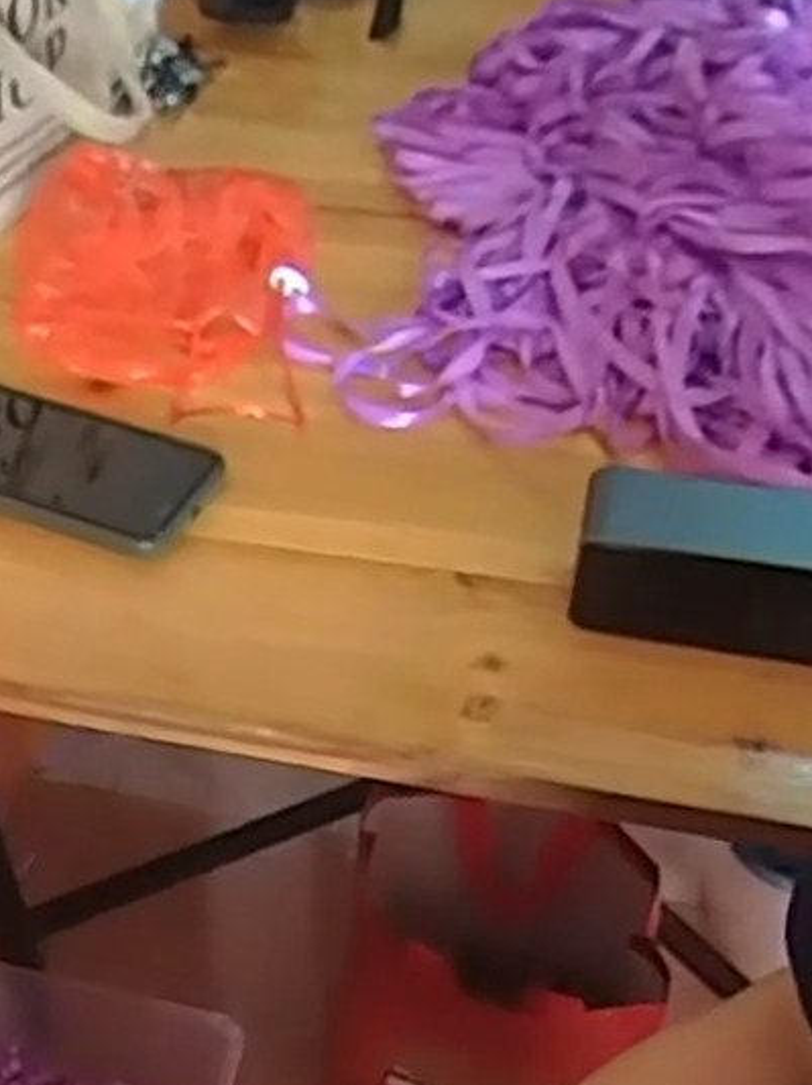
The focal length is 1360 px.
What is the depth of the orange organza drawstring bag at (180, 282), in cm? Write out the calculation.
Opposite edges: (13, 267), (310, 267)
Real span ≈ 16.0 cm
Span in pixels = 310 - 13 = 297 px
Distance from the camera = focal length * real span / span in pixels = 1360 * 16.0 / 297 = 73.3 cm
